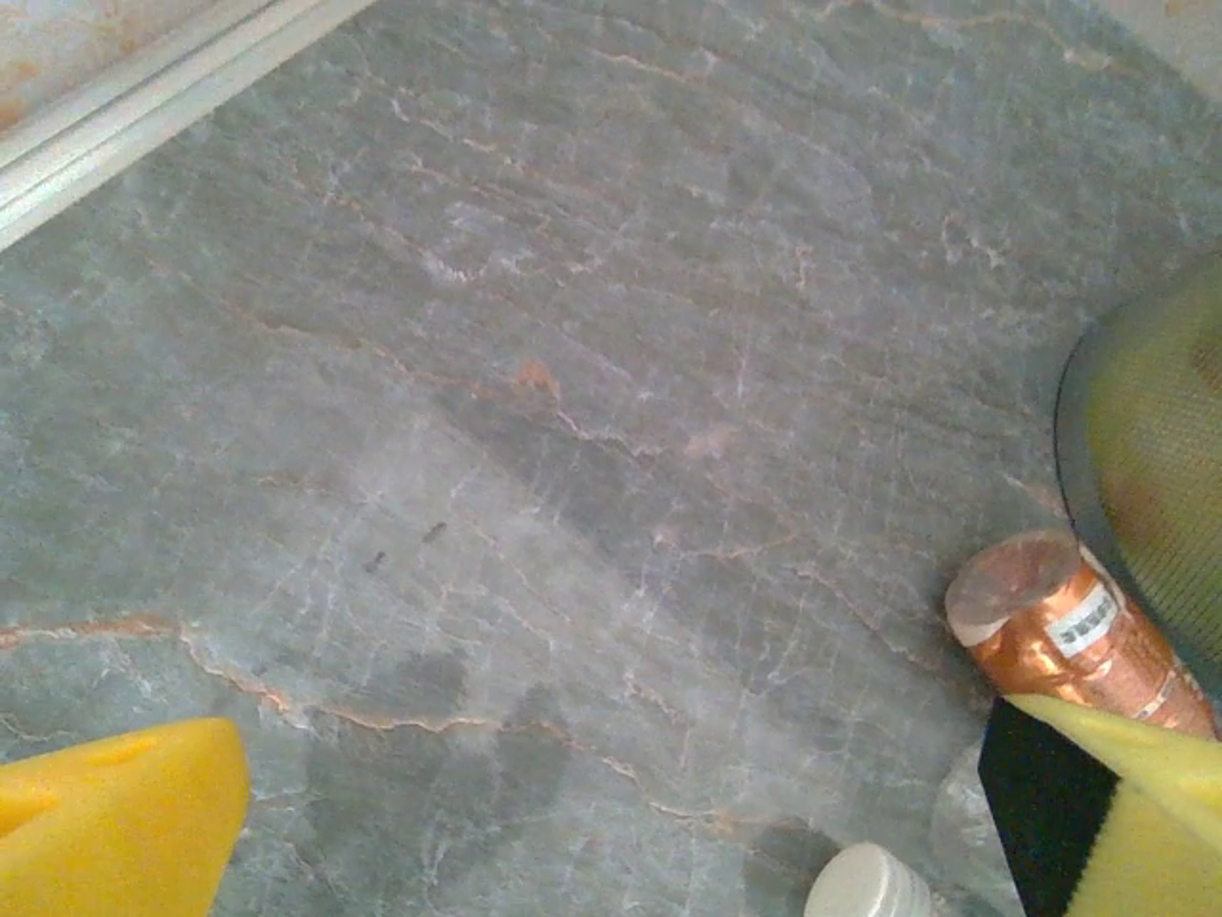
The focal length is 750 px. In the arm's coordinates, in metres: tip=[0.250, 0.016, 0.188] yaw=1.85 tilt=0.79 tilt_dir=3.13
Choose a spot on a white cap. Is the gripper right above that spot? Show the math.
White cap: pixel (869, 885)
Going straight down, the gripper lands at: (475, 710)
Gap right in the picture ~ 0.122 m
Gap up in the picture ~ -0.055 m
Picture right, in the arm's axes = (cos(yaw), sin(yaw)) = (cos(1.85), sin(1.85)) = (-0.276, 0.961)
Picture up, in the arm's axes = (-sin(yaw), cos(yaw)) = (-0.961, -0.276)
Move = gap right * picture right + gap up * picture up = 0.122 * (-0.276, 0.961) + (-0.055) * (-0.961, -0.276) = (0.019, 0.132) m
New position = tip + move = (0.250, 0.016) + (0.019, 0.132) = (0.269, 0.148) m
Distance to move = sqrt(0.019**2 + 0.132**2) = 0.133 m
Lined up (within 0.02 m)? 0.133 >= 0.02, so no
